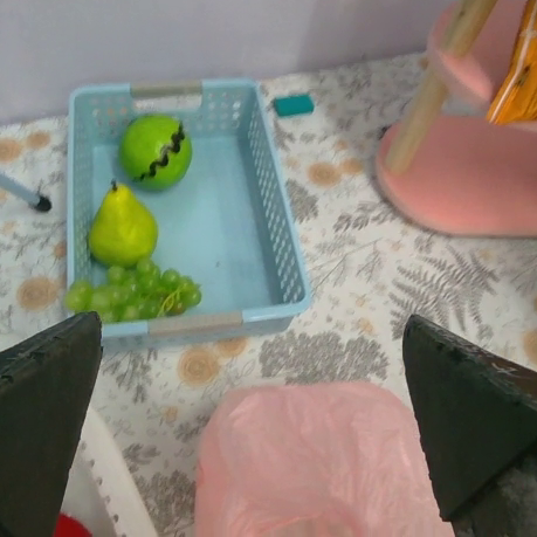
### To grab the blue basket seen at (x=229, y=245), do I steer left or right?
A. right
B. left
B

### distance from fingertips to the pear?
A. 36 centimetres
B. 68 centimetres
A

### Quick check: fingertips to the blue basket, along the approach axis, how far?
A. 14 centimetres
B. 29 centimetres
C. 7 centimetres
B

